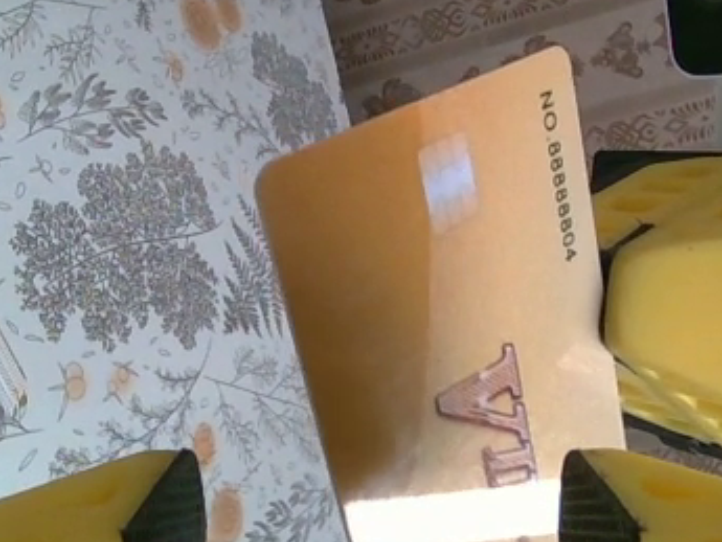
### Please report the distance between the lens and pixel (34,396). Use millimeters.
about 322 millimeters

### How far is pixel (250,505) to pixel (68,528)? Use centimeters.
about 38.9 centimeters

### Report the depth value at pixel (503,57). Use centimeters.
about 70.0 centimeters

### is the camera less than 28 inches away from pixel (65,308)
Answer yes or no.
yes

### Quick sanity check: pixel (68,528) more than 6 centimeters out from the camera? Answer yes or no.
yes

